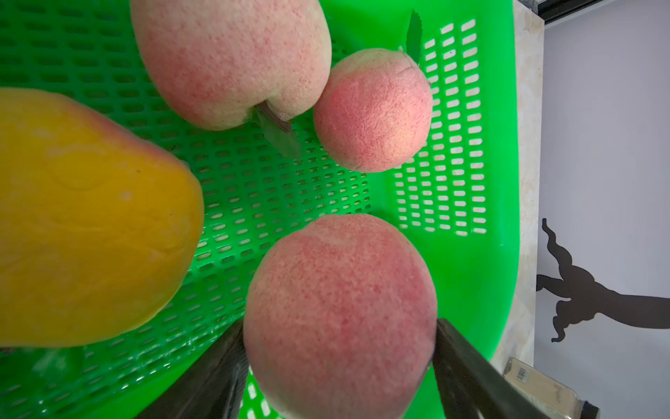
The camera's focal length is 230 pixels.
How far forward must the end effector still travel before its fingertips draw level with the green basket at (x=447, y=198)? Give it in millimetres. Tell me briefly.
101 millimetres ahead.

In the image from the wrist camera, what shift lines the gripper up on the green basket at (x=447, y=198)? Give it in millimetres. Tell me briefly.
About 86 millimetres to the right and 8 millimetres up.

